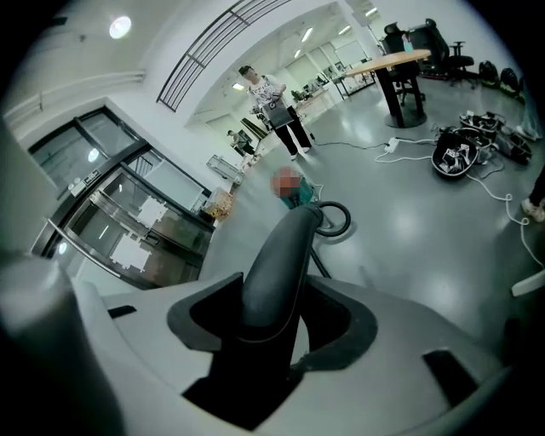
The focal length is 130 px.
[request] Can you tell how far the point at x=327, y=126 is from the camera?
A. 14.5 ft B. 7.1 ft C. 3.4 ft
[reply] B. 7.1 ft
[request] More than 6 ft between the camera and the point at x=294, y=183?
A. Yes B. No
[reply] B. No
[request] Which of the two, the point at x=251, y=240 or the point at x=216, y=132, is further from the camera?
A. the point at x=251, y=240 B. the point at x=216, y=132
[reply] B. the point at x=216, y=132
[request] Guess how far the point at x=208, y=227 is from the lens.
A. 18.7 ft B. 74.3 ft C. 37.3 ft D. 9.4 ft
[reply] D. 9.4 ft
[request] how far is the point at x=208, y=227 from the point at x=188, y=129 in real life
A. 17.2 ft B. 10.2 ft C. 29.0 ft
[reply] B. 10.2 ft
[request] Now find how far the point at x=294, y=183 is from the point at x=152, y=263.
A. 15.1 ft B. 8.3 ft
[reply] B. 8.3 ft
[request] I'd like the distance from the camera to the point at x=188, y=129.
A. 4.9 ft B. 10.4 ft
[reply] B. 10.4 ft
